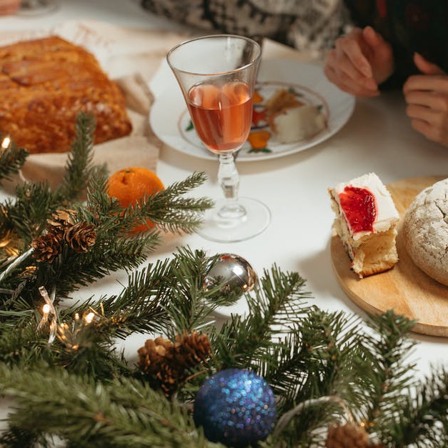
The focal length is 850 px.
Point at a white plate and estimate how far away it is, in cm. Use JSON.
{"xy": [267, 83], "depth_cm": 106.8}
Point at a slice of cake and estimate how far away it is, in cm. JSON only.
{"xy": [366, 223], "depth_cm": 73.7}
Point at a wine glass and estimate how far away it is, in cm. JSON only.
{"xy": [222, 122], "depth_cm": 78.1}
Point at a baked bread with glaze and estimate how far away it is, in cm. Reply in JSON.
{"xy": [44, 93], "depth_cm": 94.8}
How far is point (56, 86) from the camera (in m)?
0.96
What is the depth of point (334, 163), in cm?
94.5
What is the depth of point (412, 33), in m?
0.97
